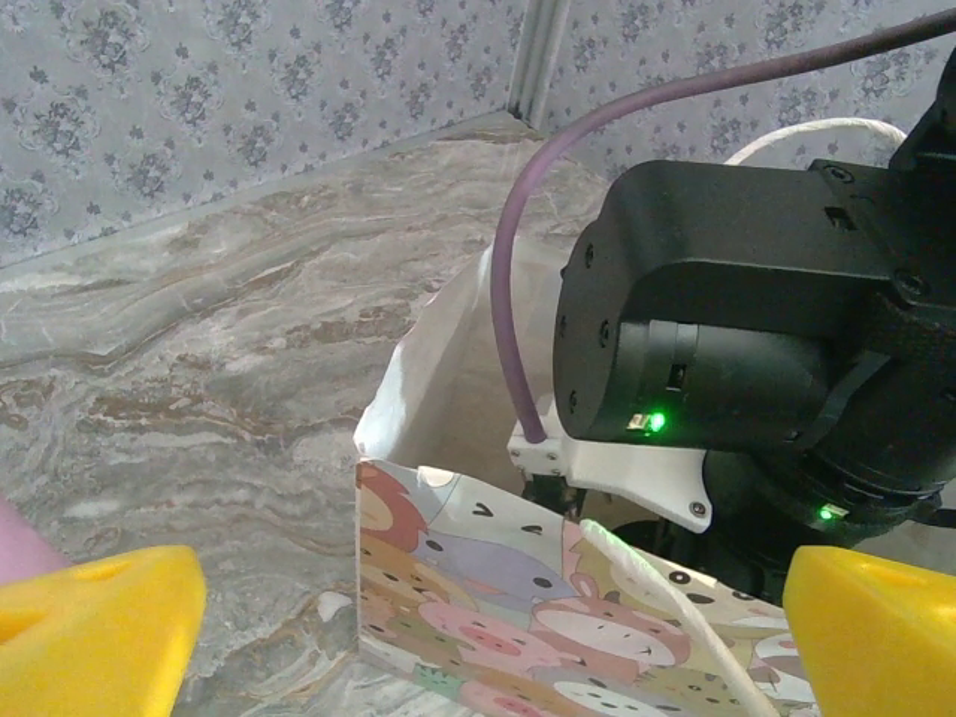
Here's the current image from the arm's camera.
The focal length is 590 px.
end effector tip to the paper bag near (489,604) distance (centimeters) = 14.5
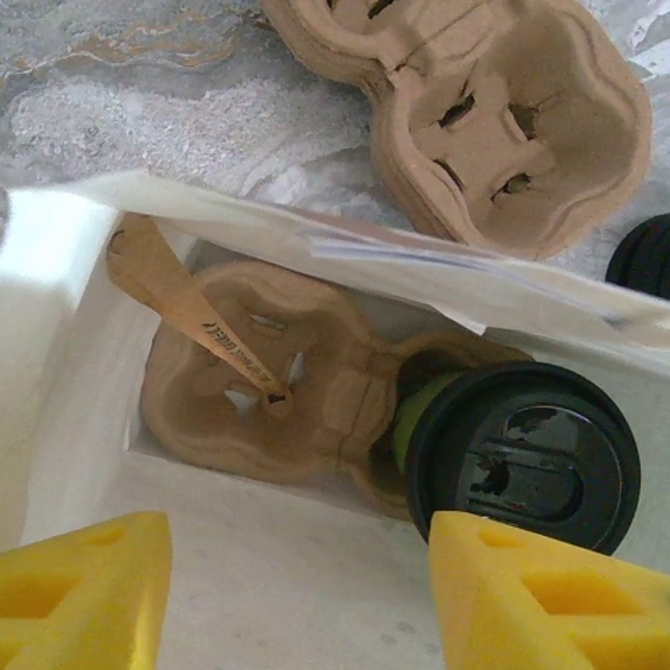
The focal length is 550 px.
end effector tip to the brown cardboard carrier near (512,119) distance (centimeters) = 25.6
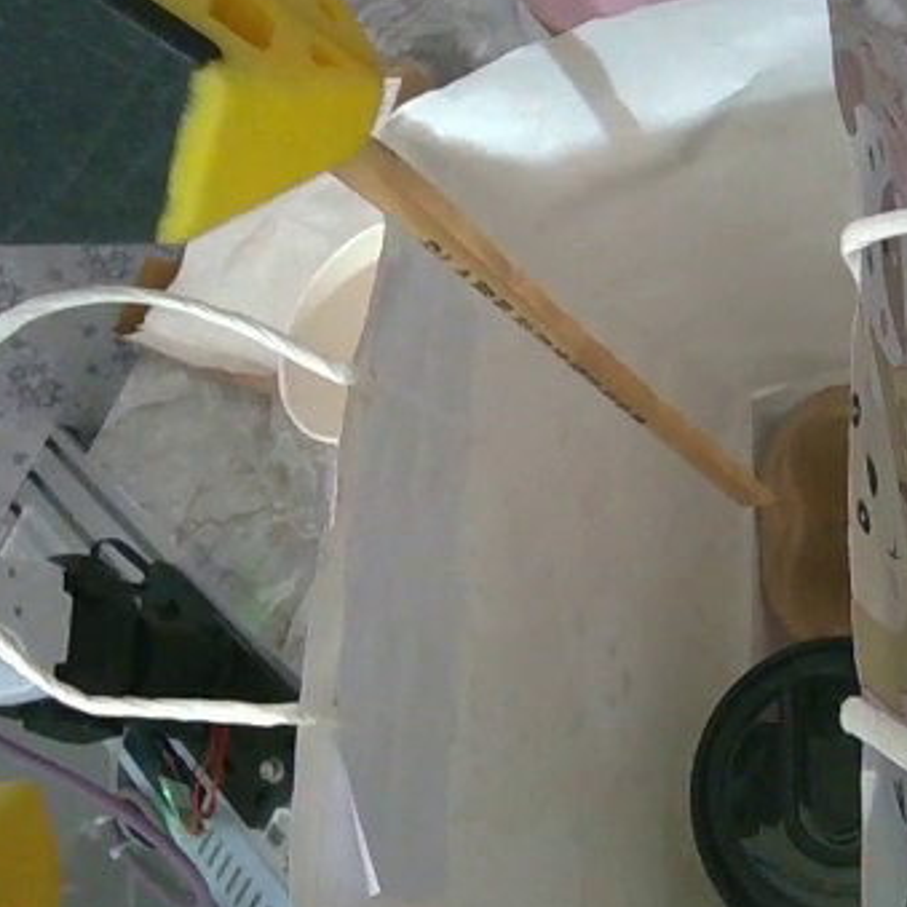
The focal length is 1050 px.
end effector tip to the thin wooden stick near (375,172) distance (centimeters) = 12.0
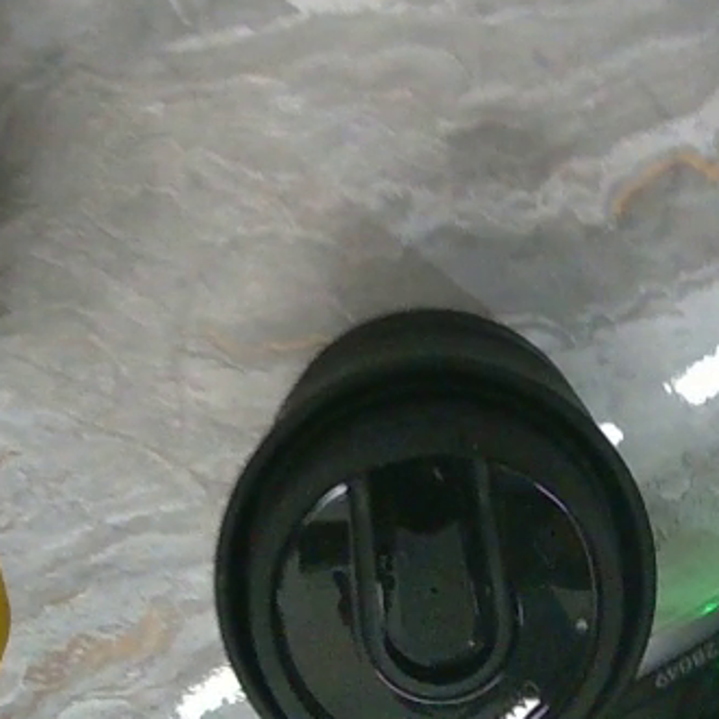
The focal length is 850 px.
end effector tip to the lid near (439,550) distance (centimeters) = 6.7
